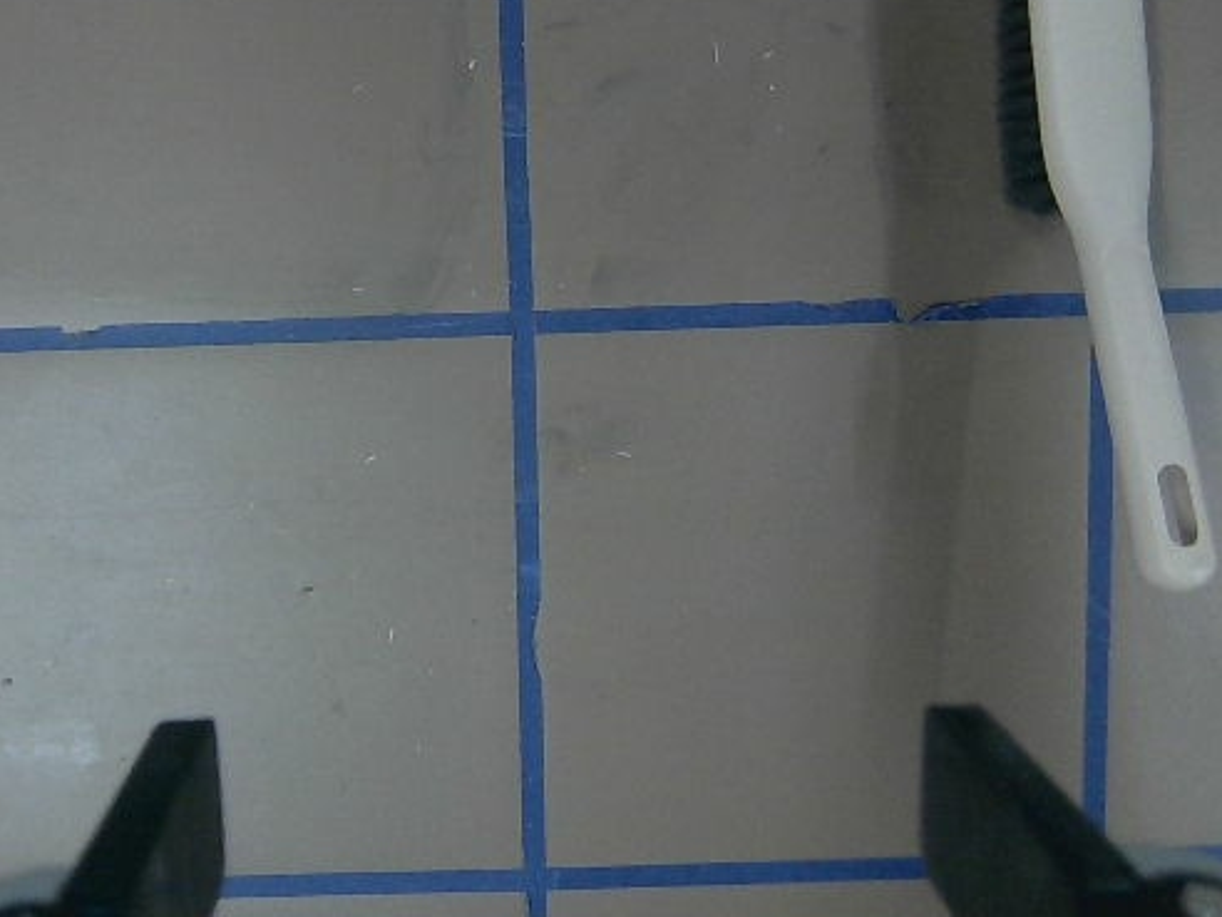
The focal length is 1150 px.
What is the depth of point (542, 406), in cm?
47.7
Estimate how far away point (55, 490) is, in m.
0.48
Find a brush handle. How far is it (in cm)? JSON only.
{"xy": [1158, 480], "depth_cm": 39.8}
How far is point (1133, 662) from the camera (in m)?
0.48
